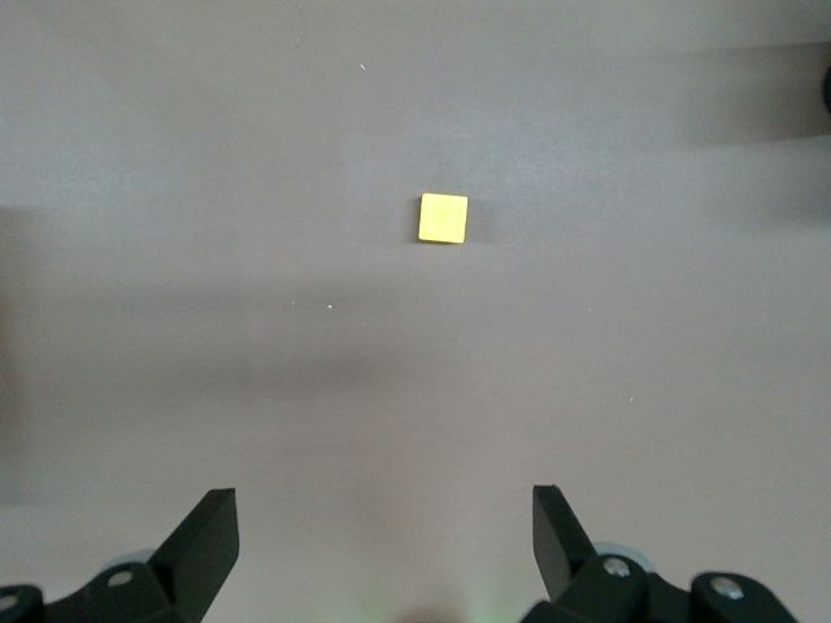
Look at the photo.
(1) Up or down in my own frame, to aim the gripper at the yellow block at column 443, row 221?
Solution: Up
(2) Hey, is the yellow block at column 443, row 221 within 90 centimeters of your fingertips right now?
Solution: Yes
